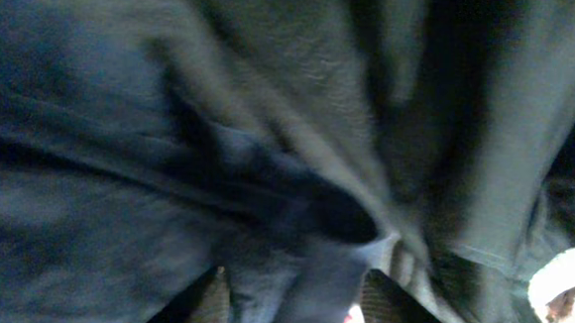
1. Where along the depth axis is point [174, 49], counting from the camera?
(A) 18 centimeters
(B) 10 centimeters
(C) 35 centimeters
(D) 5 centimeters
B
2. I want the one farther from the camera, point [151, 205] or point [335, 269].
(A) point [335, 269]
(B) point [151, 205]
A
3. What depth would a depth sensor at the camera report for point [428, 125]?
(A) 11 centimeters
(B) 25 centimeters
A
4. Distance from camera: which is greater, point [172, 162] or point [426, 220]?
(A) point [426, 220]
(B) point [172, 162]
A
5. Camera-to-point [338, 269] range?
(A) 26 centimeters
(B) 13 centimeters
B
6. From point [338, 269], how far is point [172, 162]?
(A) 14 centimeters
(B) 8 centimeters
B
